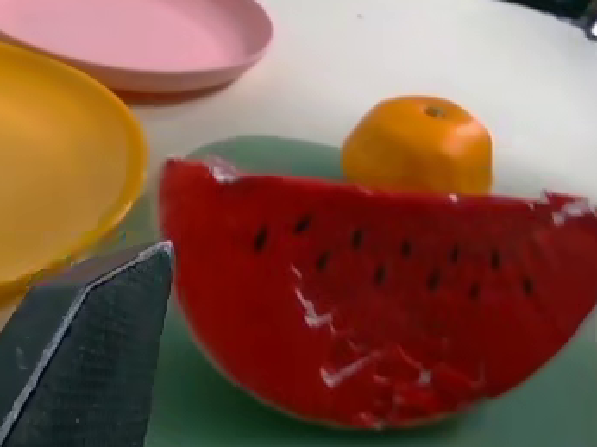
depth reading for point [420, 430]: 238 mm.
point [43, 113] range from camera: 343 mm.
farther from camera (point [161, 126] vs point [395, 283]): Point [161, 126].
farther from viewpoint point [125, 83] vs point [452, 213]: Point [125, 83].
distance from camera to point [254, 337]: 210 mm.
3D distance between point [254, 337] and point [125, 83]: 214 mm.
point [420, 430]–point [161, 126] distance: 214 mm.
